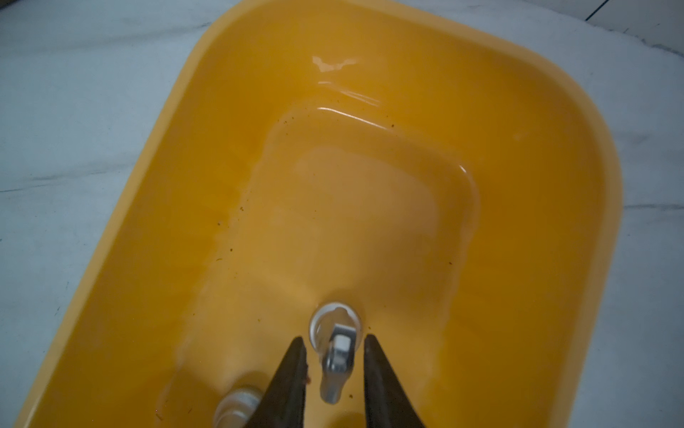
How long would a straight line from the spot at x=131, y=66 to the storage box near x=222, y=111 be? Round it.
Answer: 5in.
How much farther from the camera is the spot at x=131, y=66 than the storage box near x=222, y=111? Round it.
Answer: 2in.
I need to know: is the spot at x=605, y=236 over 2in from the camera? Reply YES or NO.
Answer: YES.
